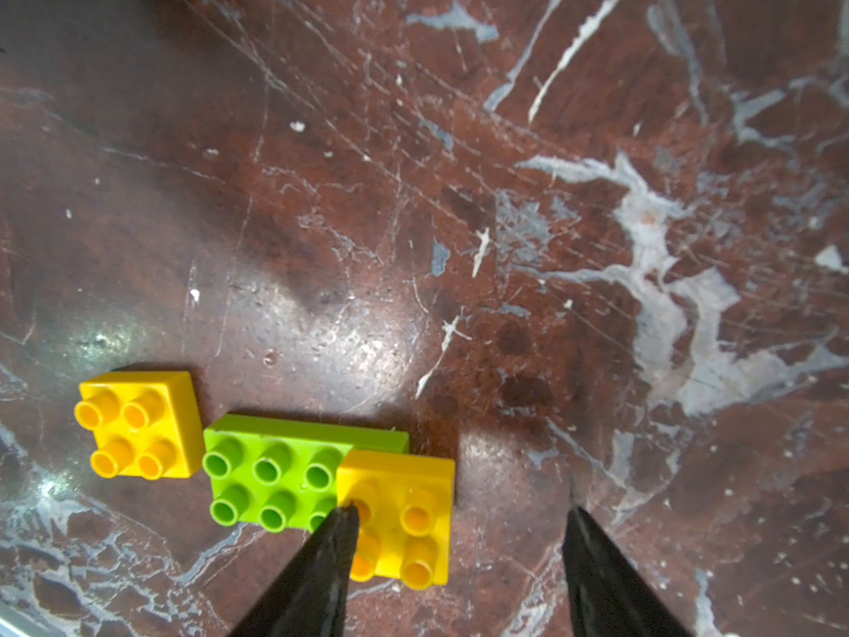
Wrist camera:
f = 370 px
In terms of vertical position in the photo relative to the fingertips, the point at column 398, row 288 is further up.
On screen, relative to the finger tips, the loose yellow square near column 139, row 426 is higher.
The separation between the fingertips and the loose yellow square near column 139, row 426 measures 10.1 cm.
